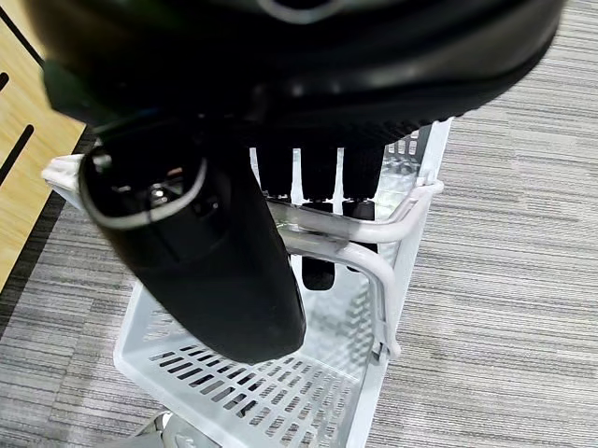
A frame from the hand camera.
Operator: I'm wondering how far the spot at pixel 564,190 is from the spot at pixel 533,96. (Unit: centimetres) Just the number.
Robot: 34.6
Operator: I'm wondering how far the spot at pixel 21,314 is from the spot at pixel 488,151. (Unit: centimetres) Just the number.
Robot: 119.7
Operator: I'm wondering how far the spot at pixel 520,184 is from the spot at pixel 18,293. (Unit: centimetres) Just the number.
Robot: 122.4
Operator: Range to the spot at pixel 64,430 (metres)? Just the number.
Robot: 0.513
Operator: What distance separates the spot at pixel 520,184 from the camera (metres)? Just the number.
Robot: 0.710
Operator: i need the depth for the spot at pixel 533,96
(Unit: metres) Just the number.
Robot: 0.845
